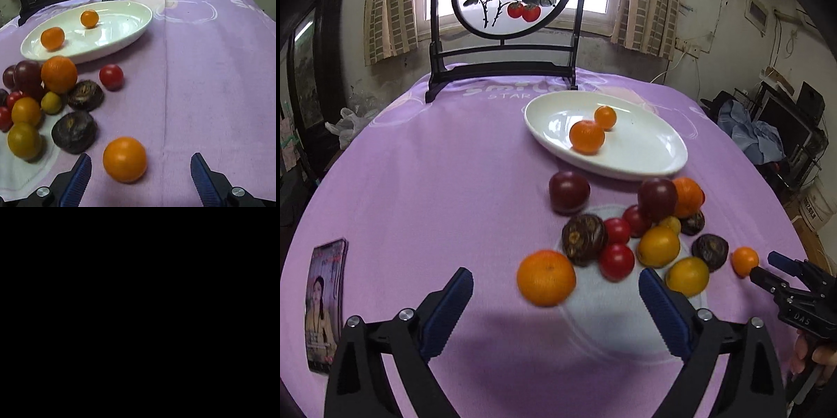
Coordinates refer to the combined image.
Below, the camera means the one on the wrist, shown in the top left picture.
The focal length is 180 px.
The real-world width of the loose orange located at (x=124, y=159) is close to three centimetres.
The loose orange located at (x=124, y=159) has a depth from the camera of thirteen centimetres.
